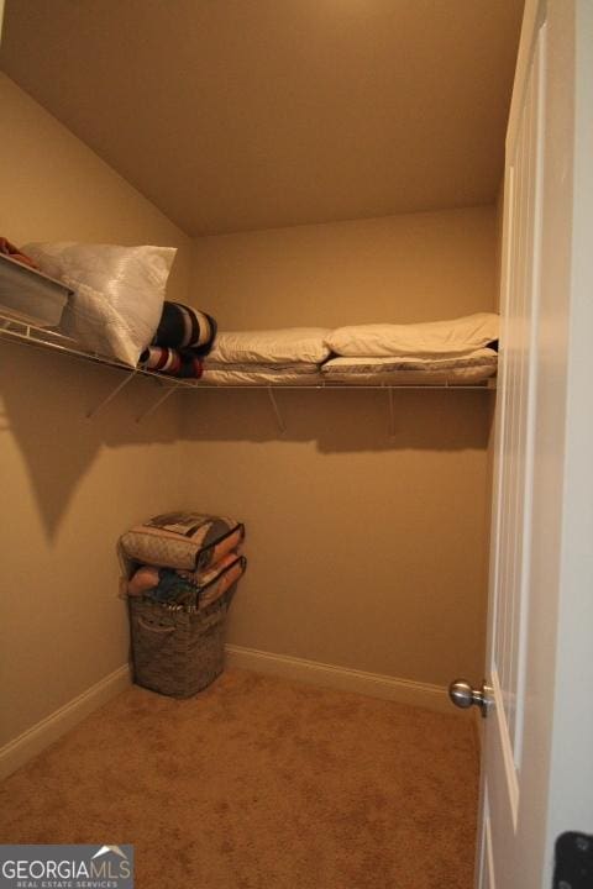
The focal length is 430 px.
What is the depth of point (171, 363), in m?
1.923
